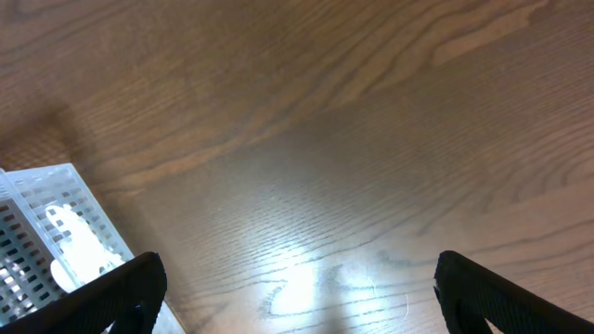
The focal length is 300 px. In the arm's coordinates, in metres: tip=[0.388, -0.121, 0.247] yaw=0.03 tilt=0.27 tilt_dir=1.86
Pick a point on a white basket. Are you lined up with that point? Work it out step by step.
White basket: pixel (54, 221)
Going straight down, the gripper lands at: (311, 158)
Gap right in the picture ~ -0.269 m
Gap up in the picture ~ -0.062 m
Picture right, in the arm's axes = (cos(yaw), sin(yaw)) = (cos(0.03), sin(0.03)) = (1.000, 0.030)
Picture up, in the arm's axes = (-sin(yaw), cos(yaw)) = (-0.030, 1.000)
Move = gap right * picture right + gap up * picture up = -0.269 * (1.000, 0.030) + (-0.062) * (-0.030, 1.000) = (-0.267, -0.070) m
Target = tip + move = (0.388, -0.121) + (-0.267, -0.070) = (0.121, -0.191) m
Length of the move = sqrt((-0.267)**2 + (-0.070)**2) = 0.276 m
Lined up (within 0.02 m)? 0.276 >= 0.02, so no
